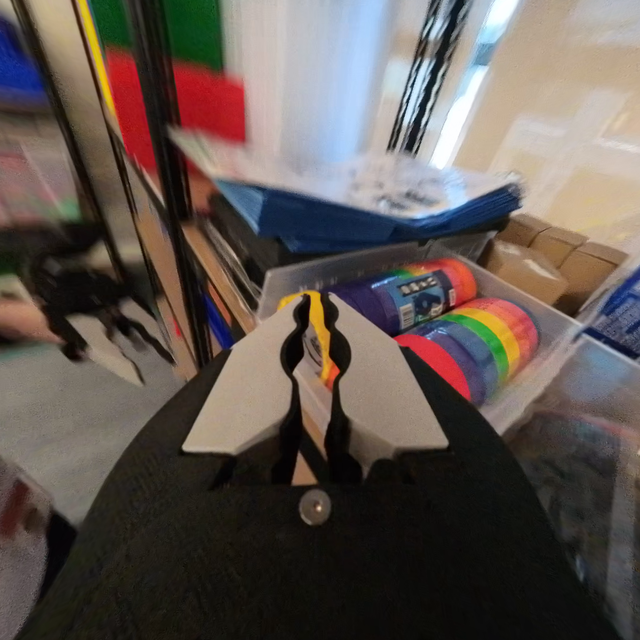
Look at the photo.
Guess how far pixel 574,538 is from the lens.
15.5 cm
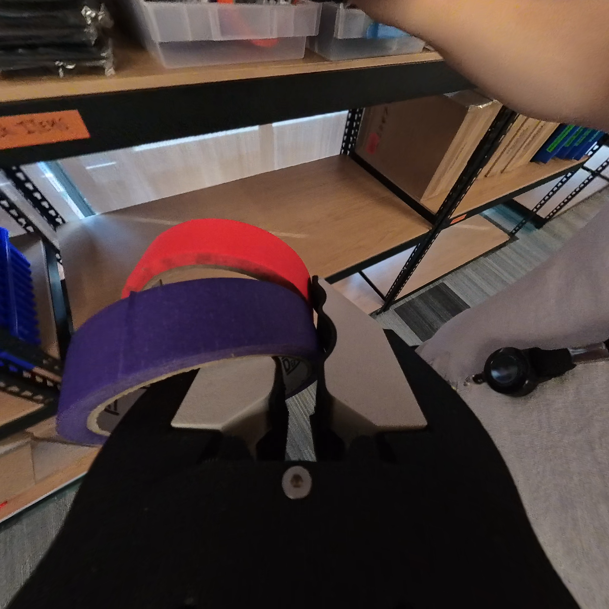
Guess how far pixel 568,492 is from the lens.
18.4 cm
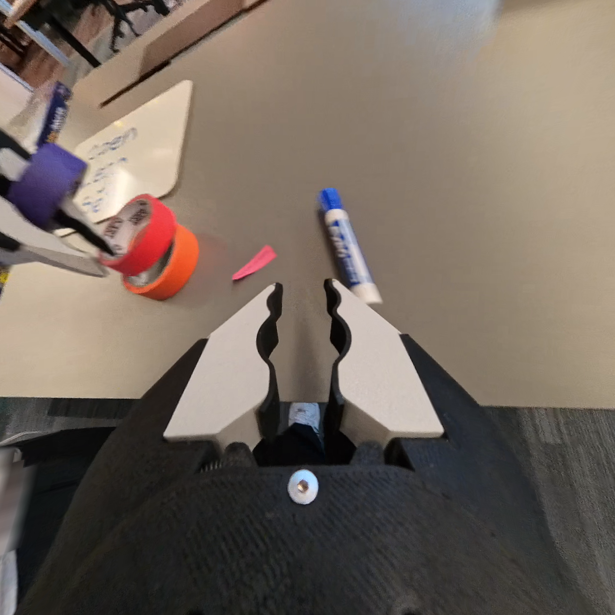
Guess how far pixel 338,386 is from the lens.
7.5 cm
